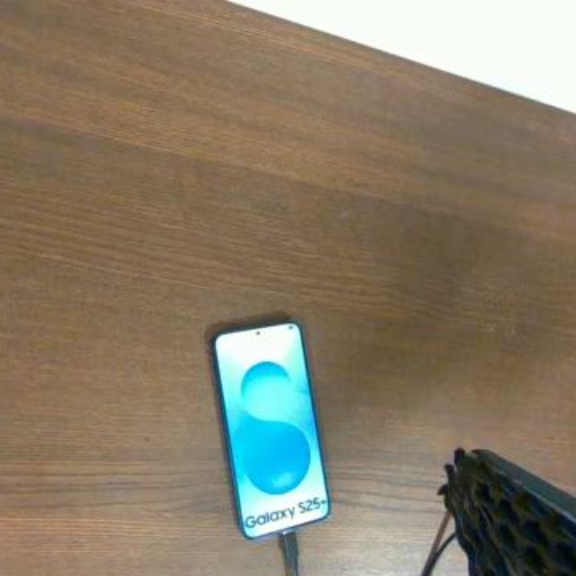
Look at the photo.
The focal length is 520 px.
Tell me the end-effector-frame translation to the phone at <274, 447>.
Right by 4.2 centimeters, down by 21.6 centimeters, forward by 23.8 centimeters
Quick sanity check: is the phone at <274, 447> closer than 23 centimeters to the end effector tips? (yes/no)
No
